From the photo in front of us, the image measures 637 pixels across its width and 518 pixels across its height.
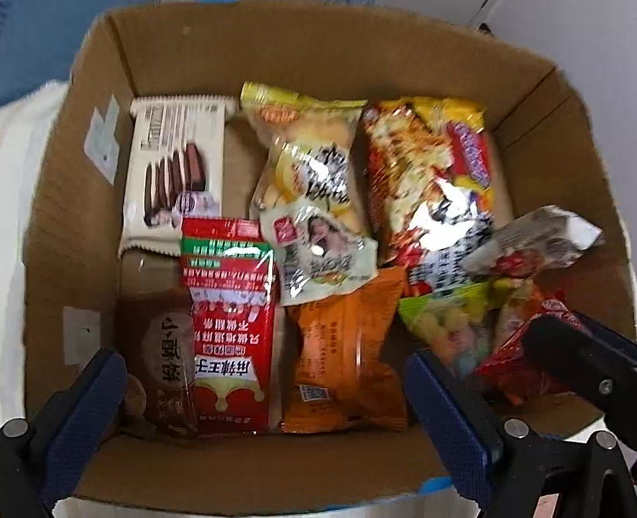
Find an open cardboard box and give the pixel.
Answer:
(320, 41)

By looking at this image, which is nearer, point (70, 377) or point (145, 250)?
point (70, 377)

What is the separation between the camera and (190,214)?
0.670ft

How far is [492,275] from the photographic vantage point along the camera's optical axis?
235mm

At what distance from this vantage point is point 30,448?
0.178 feet

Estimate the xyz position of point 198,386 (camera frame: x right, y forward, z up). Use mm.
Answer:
(-67, 195, -75)

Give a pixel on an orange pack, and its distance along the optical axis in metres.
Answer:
[341, 353], 0.200 metres

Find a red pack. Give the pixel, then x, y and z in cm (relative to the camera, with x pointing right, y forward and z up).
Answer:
(232,337), at (-4.8, 20.3, -4.5)

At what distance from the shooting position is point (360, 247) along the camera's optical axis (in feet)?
0.72

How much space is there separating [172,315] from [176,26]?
17.0cm

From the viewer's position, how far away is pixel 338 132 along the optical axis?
23.5 cm

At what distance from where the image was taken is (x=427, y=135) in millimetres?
251

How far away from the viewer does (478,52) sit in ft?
0.69

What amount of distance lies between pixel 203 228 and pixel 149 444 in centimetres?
13.2

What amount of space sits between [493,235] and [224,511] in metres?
0.21

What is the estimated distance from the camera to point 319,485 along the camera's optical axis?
134mm

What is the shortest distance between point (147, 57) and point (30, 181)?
127 millimetres

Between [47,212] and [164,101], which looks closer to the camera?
[47,212]

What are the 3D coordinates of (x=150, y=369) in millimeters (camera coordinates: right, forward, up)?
(-92, 182, -63)

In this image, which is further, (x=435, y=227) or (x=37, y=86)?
(x=37, y=86)

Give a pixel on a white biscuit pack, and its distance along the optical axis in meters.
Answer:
[175,167], 0.208 meters
